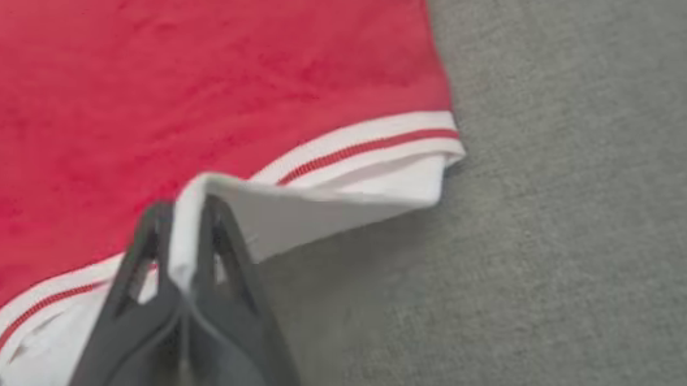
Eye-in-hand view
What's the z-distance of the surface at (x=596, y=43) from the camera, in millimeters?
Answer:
It's roughly 194 mm from the lens.
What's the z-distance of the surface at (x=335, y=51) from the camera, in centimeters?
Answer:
Roughly 21 cm.
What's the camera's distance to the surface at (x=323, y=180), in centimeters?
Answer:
18 cm, roughly.
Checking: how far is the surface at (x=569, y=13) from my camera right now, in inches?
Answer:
The depth is 8 in.
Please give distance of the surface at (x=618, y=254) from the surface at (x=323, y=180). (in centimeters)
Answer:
It's about 7 cm.
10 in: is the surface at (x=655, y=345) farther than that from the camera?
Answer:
no
